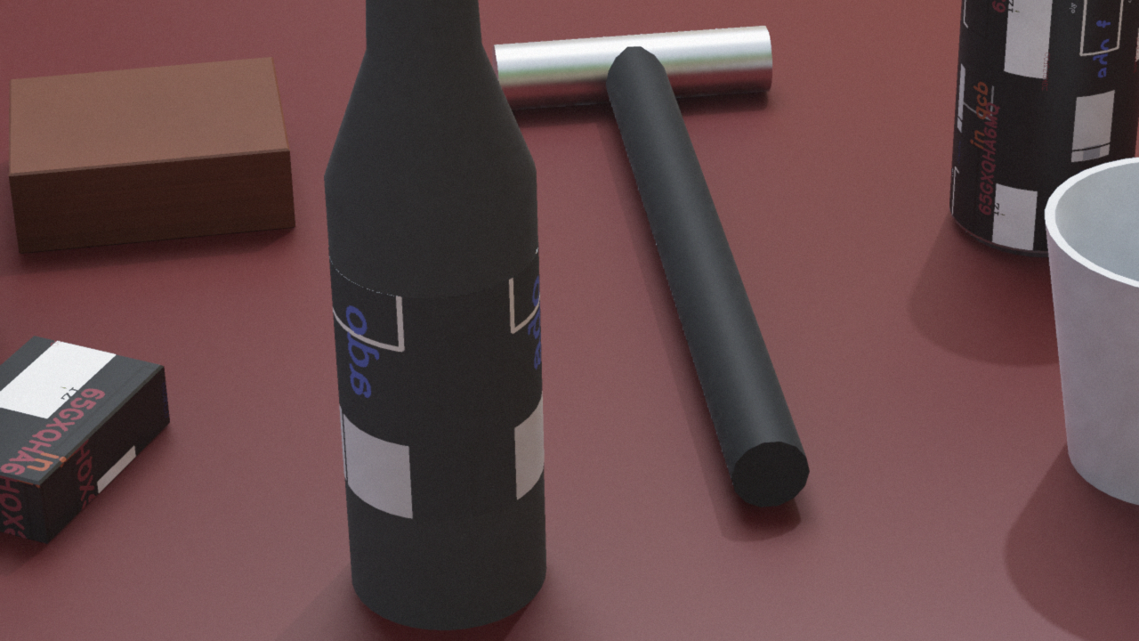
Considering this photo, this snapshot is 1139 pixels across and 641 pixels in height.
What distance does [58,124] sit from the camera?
105.7 centimetres

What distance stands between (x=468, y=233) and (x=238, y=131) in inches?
11.61

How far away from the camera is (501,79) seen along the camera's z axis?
1118 mm

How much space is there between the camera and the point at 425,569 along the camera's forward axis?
32.69 inches

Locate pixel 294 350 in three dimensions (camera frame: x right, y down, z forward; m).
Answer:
(-0.096, 0.010, 0.980)

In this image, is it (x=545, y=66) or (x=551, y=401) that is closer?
(x=551, y=401)

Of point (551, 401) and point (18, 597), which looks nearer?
point (18, 597)

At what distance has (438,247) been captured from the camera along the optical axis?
77.4 cm

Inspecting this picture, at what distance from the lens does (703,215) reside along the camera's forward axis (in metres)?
1.007

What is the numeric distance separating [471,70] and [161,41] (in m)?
0.455

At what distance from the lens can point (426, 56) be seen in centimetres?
76.0

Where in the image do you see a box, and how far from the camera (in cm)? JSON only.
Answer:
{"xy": [69, 429], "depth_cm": 89.5}

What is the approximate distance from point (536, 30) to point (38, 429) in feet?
1.231

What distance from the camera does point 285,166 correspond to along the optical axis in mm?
1040

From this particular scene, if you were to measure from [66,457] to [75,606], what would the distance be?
0.053 metres

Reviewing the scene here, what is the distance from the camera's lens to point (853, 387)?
0.953 m

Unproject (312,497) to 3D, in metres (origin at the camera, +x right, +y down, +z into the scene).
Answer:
(-0.082, 0.057, 0.903)

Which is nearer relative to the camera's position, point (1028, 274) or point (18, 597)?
point (18, 597)
